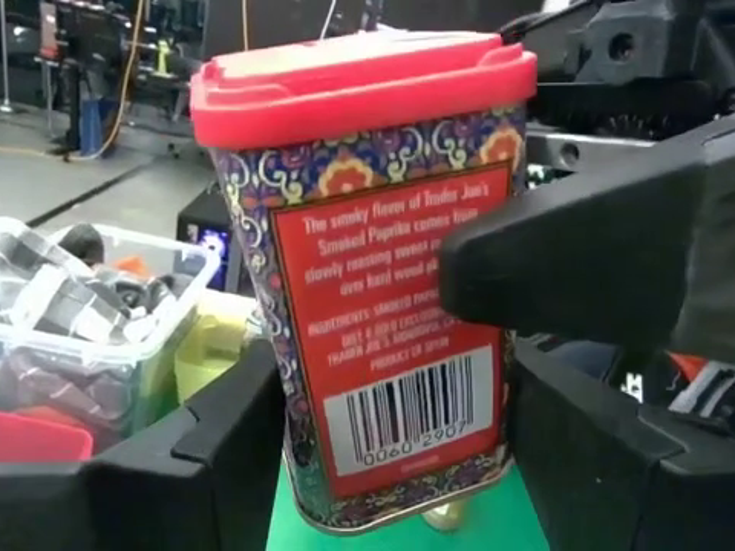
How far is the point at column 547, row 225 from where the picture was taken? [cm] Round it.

7 cm

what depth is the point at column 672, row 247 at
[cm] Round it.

7 cm

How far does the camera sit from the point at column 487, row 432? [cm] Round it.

10 cm

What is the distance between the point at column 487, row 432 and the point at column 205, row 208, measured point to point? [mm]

2419 mm

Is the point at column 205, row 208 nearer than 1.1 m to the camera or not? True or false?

False

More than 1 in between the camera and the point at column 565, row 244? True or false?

True

